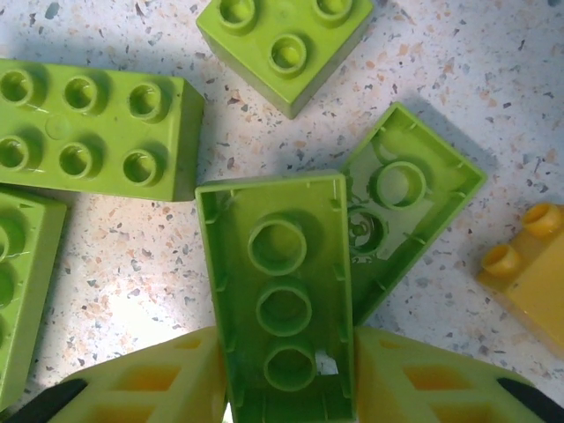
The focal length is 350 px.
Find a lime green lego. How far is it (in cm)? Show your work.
Position in the image: (112, 132)
Opposite edges: (90, 191), (103, 70)
Apparent size = √((103 − 90)² + (191 − 70)²) = 122 px
Actual size ≈ 3.1 cm
Depth = focal length × actual size ÷ apparent size = 350 × 3.1 ÷ 122 = 8.9 cm
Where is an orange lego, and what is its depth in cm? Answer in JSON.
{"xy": [522, 273], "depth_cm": 9.0}
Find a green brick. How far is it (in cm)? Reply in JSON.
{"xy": [32, 219], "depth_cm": 9.7}
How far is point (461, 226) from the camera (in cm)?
10.4
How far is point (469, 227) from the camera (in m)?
0.10
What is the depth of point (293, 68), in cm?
8.0
